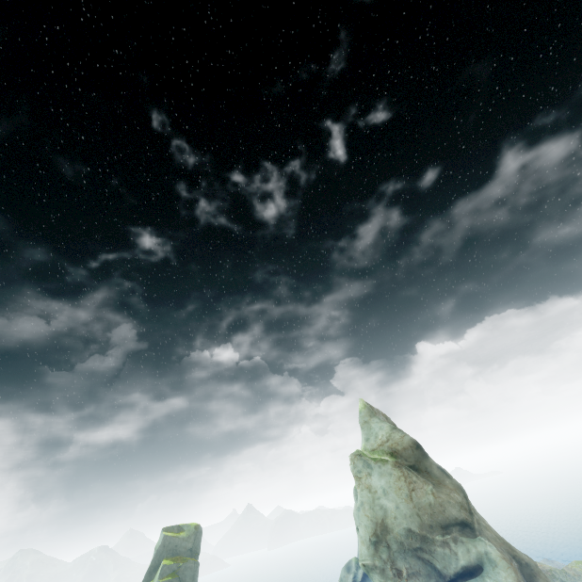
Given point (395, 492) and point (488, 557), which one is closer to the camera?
point (488, 557)

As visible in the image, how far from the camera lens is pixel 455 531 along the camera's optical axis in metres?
28.8

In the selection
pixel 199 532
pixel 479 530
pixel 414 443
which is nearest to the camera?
pixel 479 530

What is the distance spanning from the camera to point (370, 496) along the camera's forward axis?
107 feet

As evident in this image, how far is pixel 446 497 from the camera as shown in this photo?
30820 millimetres

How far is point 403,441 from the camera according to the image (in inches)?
1416

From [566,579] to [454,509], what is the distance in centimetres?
3469

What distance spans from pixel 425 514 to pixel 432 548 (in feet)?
8.78

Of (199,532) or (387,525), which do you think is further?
(199,532)

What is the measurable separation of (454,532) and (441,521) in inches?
53.3

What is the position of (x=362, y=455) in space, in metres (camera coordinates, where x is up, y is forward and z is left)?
(-22.17, 35.88, -8.80)

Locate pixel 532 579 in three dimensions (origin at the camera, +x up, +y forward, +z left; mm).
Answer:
(-27602, 25783, -21941)

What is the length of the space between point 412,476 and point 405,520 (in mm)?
4420

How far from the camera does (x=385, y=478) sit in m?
33.2

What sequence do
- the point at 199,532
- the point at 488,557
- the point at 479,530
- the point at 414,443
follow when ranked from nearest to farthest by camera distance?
the point at 488,557
the point at 479,530
the point at 414,443
the point at 199,532

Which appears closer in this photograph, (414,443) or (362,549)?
(362,549)

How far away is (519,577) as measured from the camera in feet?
80.7

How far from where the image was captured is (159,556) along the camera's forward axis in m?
46.0

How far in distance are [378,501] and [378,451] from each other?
17.2ft

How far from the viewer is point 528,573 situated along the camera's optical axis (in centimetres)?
2623

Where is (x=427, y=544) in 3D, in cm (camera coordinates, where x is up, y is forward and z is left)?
(-2673, 2842, -1353)

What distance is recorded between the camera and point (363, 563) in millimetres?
29119

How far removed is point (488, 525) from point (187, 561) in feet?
144
